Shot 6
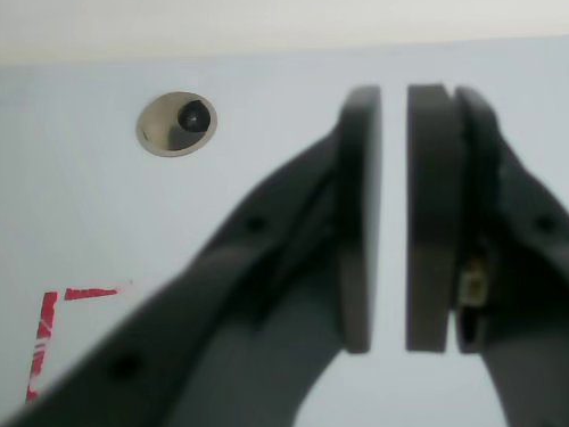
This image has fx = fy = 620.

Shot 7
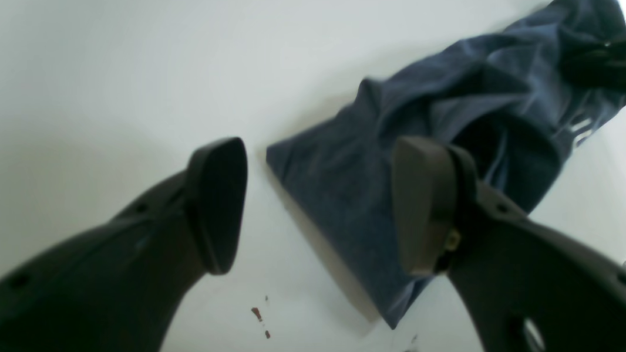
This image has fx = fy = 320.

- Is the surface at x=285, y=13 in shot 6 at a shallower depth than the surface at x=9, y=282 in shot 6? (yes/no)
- No.
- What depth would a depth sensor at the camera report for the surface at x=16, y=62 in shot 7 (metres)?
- 0.208 metres.
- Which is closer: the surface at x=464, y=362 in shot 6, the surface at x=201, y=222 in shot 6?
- The surface at x=464, y=362 in shot 6.
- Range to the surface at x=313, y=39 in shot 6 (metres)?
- 0.619 metres.
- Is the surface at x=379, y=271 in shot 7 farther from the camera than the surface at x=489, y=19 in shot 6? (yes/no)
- No.
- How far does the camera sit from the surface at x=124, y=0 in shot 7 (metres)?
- 0.232 metres.
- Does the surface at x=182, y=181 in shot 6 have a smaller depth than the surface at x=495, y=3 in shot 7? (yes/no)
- No.
